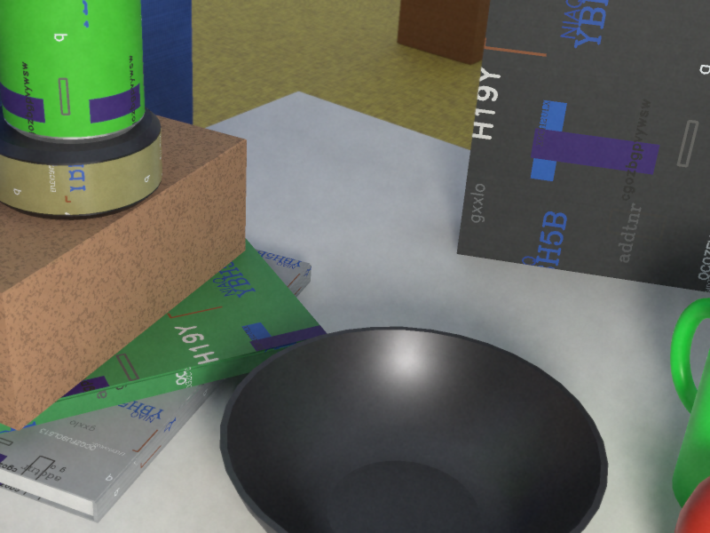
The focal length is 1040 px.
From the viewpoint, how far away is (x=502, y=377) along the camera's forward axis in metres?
0.503

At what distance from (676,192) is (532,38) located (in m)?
0.131

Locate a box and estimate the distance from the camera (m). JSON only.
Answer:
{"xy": [114, 269], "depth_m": 0.500}

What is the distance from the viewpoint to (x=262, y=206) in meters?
0.726

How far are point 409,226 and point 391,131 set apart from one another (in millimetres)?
165

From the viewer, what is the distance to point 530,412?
0.491m

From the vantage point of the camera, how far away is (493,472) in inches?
19.24

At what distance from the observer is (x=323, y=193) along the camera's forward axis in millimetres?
750

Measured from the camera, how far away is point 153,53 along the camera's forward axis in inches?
37.82

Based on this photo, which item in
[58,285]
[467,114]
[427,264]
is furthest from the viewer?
[467,114]

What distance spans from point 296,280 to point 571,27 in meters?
0.216

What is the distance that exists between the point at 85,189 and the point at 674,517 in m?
0.312

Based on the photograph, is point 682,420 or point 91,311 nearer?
point 91,311

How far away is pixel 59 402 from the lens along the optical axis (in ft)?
1.609

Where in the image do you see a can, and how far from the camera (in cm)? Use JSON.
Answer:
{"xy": [80, 172], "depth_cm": 47.4}

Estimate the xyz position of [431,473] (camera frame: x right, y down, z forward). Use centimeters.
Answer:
(3.6, 9.8, 49.3)

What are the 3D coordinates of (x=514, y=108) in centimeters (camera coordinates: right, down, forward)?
(9.6, -9.5, 62.9)

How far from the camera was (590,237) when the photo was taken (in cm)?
66.0

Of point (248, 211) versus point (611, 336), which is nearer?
point (611, 336)
